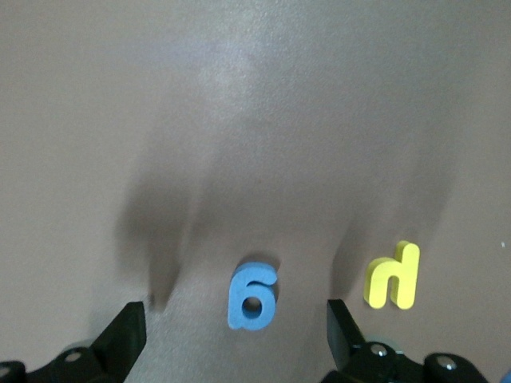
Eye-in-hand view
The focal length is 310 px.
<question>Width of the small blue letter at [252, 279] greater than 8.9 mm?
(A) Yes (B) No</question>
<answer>(A)</answer>
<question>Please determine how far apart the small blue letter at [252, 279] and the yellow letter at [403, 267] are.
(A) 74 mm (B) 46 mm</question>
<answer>(A)</answer>
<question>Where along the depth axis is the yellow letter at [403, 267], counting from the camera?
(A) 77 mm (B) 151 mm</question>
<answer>(B)</answer>
